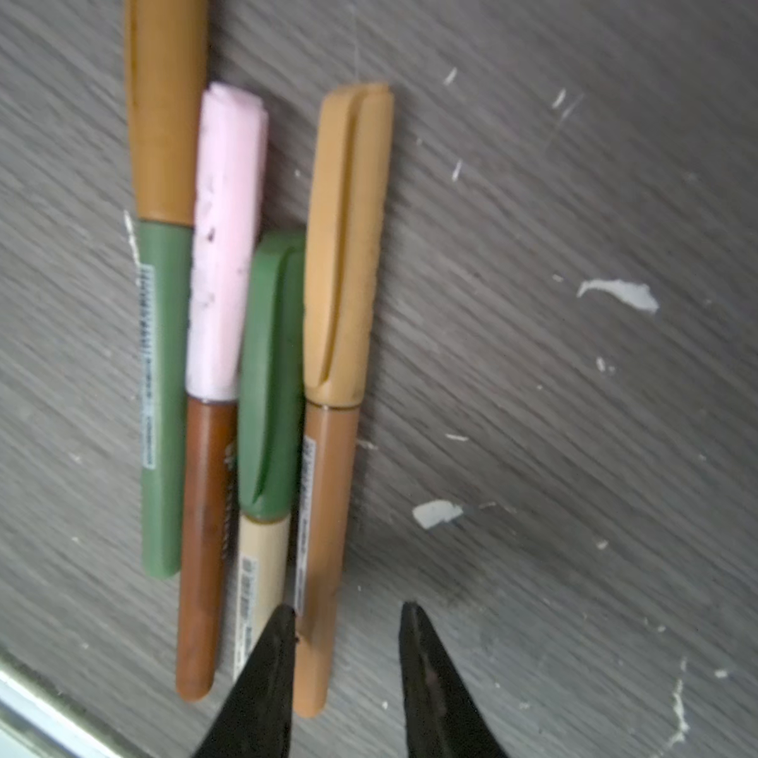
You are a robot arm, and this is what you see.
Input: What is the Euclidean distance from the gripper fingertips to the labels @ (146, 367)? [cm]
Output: About 7 centimeters.
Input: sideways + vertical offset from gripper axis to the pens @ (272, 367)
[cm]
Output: Left: 2 centimeters; up: 5 centimeters.
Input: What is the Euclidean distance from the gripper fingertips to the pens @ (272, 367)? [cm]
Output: About 6 centimeters.
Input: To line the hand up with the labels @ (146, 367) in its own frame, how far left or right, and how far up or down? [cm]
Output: Left: 4 centimeters; up: 5 centimeters.
